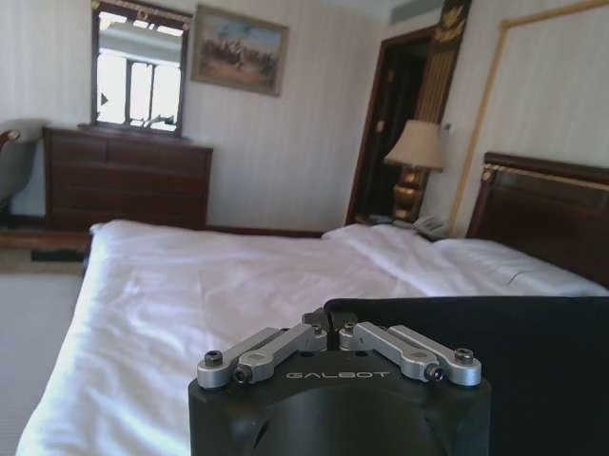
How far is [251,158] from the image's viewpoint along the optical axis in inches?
140.71

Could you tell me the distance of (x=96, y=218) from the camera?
9.252ft

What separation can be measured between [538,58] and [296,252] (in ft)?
5.89

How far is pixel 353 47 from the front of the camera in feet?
11.77

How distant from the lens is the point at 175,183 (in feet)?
9.65

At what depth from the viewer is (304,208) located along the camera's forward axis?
3922 millimetres

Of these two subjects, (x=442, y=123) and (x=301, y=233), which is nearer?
(x=442, y=123)

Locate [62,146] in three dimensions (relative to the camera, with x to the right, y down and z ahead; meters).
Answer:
(-1.702, -0.603, 2.608)

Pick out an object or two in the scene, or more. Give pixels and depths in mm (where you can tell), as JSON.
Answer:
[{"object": "white bed", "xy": [209, 285], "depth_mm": 1144}, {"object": "black fabric", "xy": [494, 361]}]

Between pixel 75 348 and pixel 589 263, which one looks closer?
pixel 75 348

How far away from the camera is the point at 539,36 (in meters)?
2.11

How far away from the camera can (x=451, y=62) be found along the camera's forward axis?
2707 millimetres

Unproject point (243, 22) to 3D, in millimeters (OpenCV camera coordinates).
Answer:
(-531, -1798, 3180)

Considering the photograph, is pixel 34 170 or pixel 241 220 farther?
pixel 241 220

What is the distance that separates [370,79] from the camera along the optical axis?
374.7 cm

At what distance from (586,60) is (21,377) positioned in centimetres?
261.3

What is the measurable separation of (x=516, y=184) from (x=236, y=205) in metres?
2.42

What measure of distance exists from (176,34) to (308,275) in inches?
103.69
